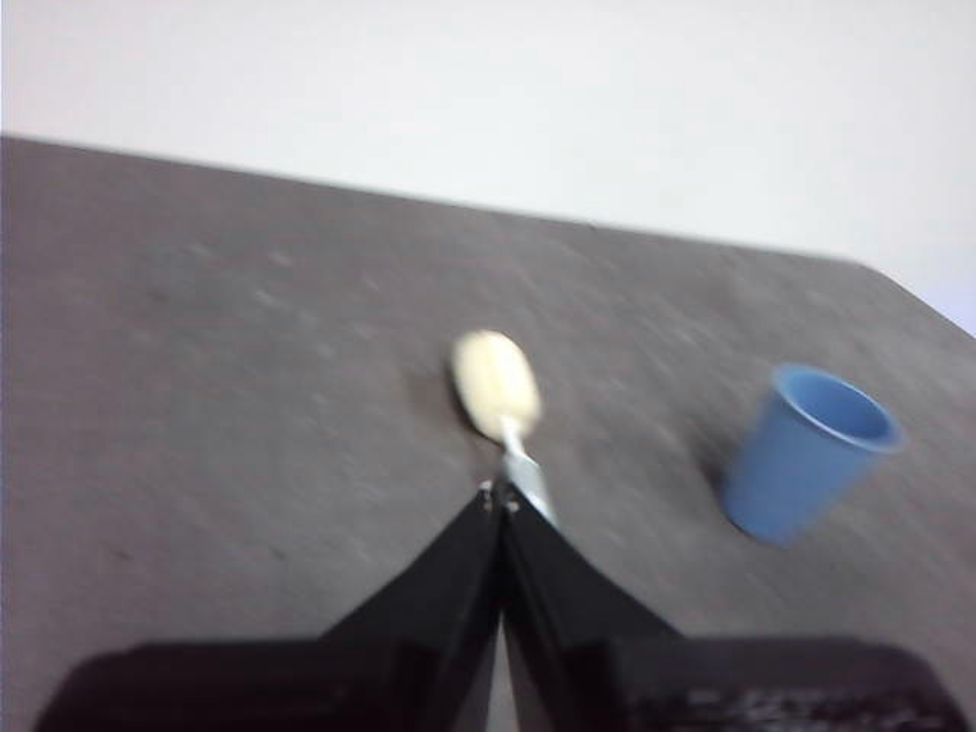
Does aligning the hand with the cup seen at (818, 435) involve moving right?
Yes.

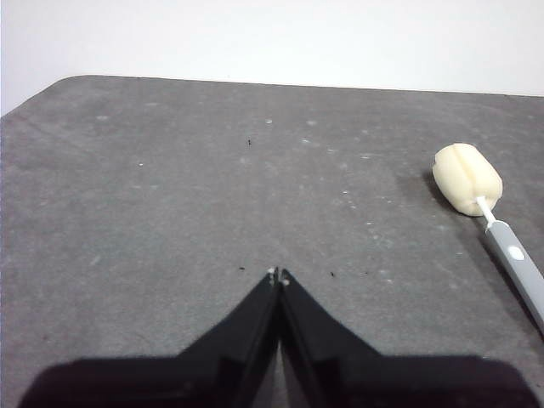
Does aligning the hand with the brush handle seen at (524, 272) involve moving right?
Yes.

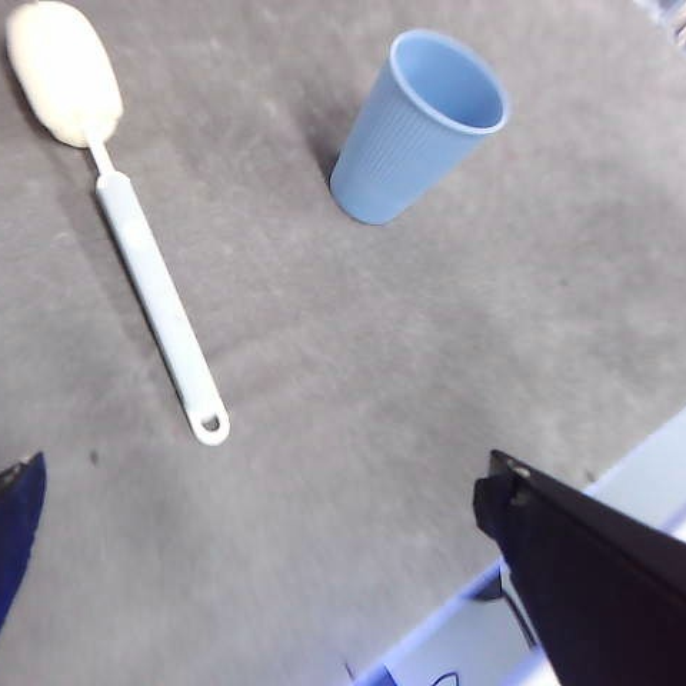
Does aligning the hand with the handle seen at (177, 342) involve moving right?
No.

